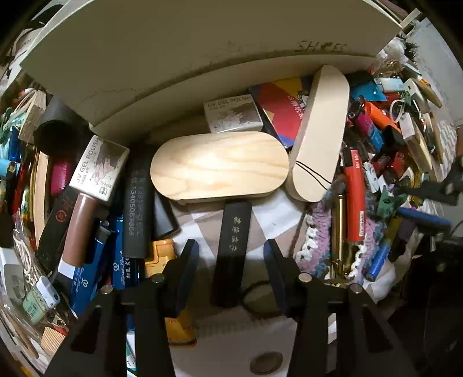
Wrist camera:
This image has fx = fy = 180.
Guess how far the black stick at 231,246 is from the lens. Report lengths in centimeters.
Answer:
11.1
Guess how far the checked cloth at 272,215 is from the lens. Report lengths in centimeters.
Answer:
12.2
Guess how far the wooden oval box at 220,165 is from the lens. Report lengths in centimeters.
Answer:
10.6
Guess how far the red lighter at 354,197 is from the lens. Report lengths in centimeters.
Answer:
9.9
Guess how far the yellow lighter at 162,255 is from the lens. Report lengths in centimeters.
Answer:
10.2
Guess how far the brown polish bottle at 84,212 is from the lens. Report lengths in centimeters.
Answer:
8.1
